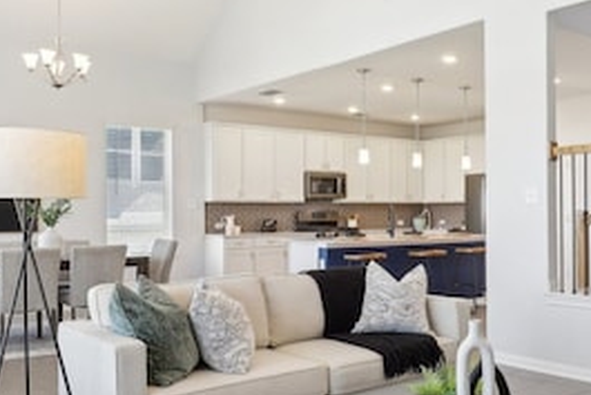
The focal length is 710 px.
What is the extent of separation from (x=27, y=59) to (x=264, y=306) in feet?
12.8

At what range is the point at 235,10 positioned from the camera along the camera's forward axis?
8724 millimetres

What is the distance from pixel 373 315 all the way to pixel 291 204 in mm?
6392

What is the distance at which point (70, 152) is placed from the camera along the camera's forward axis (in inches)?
121

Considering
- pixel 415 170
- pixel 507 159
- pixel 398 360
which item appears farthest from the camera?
pixel 415 170

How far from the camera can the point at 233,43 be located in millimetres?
8755

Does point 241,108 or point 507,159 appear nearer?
point 507,159

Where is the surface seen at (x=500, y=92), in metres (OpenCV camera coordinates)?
(1.53, -0.78, 5.14)

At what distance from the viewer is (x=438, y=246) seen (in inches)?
318

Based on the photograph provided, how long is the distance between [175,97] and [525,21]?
5.52 meters

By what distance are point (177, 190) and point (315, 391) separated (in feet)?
20.6

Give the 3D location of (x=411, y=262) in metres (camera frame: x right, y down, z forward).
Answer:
(1.32, 0.73, 7.89)

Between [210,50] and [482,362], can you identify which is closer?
[482,362]

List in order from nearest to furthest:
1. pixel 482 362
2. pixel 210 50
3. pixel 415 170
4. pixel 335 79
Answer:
1. pixel 482 362
2. pixel 335 79
3. pixel 210 50
4. pixel 415 170

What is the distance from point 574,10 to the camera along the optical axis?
4908 mm

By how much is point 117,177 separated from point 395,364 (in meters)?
6.19

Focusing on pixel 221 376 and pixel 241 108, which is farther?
pixel 241 108

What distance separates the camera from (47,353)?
5901 mm

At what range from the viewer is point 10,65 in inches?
332

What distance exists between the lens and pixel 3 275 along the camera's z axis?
19.0ft

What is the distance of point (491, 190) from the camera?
5241 mm

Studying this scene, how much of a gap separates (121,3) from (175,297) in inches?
223

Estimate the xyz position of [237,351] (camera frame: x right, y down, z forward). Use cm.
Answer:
(-25, 70, 327)
